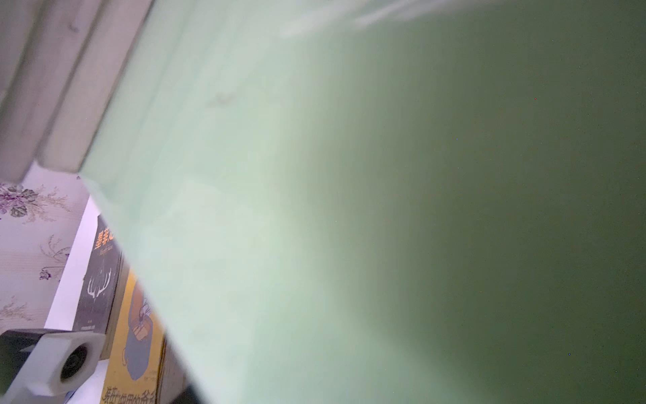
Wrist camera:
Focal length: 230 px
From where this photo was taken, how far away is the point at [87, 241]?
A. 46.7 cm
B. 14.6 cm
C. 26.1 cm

A

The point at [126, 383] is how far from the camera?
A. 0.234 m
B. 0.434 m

A

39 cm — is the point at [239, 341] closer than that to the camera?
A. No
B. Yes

B

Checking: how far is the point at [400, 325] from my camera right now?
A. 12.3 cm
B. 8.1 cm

A

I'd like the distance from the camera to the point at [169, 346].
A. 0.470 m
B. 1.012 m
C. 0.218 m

C

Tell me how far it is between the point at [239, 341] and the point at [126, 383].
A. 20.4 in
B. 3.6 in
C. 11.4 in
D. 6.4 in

D

